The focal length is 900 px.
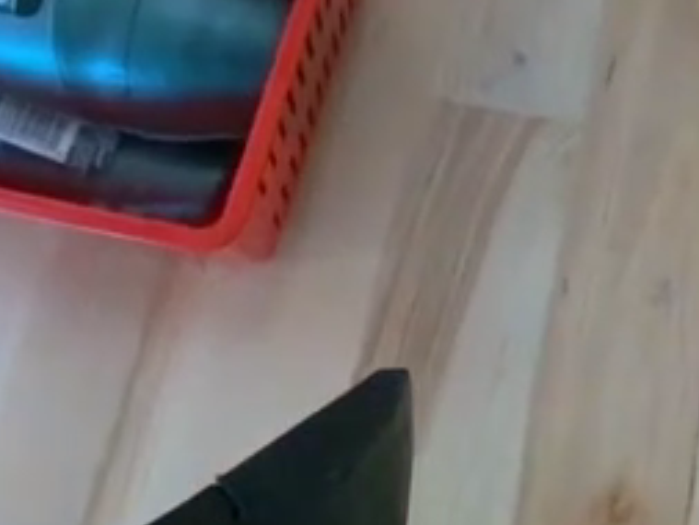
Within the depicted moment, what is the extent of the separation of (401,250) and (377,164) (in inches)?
1.07

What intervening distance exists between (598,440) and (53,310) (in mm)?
153

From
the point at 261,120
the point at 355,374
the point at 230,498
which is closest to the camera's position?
the point at 230,498

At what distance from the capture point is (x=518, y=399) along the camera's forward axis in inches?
9.20

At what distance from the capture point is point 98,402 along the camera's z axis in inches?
9.98

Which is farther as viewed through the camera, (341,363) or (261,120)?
(341,363)

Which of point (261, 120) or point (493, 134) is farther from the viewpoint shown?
point (493, 134)

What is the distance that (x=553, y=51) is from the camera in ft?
0.86

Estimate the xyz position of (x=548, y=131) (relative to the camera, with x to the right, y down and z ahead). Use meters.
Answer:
(0.058, -0.038, 0.254)

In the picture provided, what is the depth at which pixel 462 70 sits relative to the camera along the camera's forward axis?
265 millimetres

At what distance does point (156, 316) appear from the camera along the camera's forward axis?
0.845 feet

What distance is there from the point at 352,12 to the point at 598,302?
4.55 inches

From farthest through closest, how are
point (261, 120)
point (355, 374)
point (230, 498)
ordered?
point (355, 374) → point (261, 120) → point (230, 498)

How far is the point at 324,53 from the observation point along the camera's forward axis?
0.24m

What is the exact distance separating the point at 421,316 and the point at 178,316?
0.07 meters

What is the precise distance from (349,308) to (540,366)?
0.05 meters

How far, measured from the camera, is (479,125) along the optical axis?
0.849 feet

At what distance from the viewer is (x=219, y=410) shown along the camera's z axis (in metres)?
0.25

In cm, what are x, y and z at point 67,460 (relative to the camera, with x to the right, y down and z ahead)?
(-7.2, 5.2, 25.0)

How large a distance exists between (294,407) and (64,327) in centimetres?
6.8

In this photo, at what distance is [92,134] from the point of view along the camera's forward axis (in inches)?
9.24

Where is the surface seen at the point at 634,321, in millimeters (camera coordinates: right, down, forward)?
(77, 16, 234)
